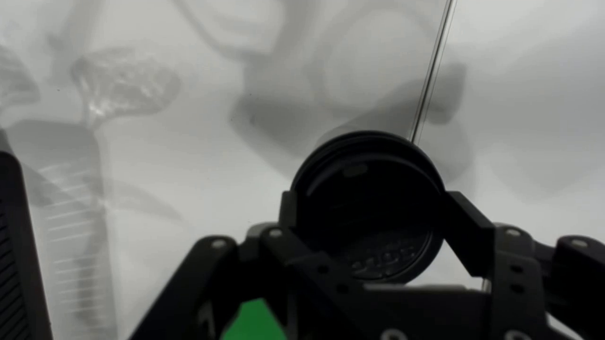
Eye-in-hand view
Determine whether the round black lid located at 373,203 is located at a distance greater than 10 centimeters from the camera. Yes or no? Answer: Yes.
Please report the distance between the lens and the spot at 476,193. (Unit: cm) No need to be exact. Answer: About 27 centimeters.
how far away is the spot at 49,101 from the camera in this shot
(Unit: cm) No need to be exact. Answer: About 24 centimeters.
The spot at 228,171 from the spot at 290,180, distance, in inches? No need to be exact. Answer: About 2 inches.
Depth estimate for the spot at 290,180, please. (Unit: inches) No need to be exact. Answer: About 10 inches.
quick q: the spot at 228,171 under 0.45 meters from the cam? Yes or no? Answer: Yes.
